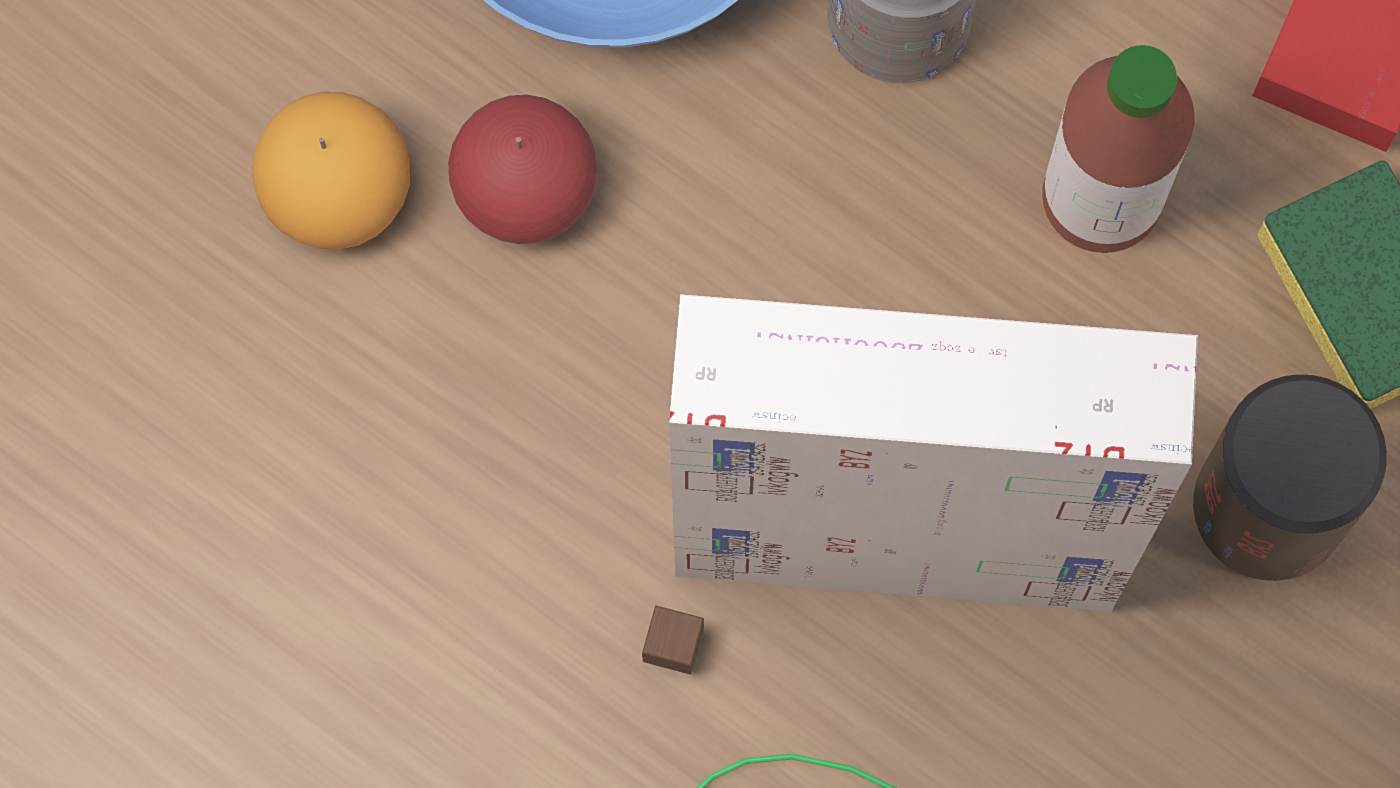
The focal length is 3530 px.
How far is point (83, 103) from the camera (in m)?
1.752
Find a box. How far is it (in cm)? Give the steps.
Location: (923, 450)
Opposite edges: (670, 435), (1185, 475)
Span in pixels = √((1185 − 670)² + (475 − 435)²) = 517 px
Physical span ≈ 20.9 cm
Distance = focal length × physical span ÷ span in pixels = 3530 × 20.9 ÷ 517 = 142.7 cm
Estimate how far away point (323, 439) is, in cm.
170.7
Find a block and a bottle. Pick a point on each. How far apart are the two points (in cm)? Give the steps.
Block: at (673, 639), depth ≈ 165.7 cm
Bottle: at (1118, 150), depth ≈ 160.8 cm
Offset across the image ≈ 30.4 cm
Depth offset = 165.7 − 160.8 = 4.9 cm
Straight-line distance = √(offset across the image² + depth offset²) = √(30.4² + 4.9²) = 30.8 cm
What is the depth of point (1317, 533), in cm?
158.8
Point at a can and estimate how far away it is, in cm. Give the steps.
Location: (1289, 477)
Opposite edges: (1220, 435), (1357, 520)
Span in pixels = √((1357 − 1220)² + (520 − 435)²) = 161 px
Physical span ≈ 7.2 cm
Distance = focal length × physical span ÷ span in pixels = 3530 × 7.2 ÷ 161 = 157.9 cm
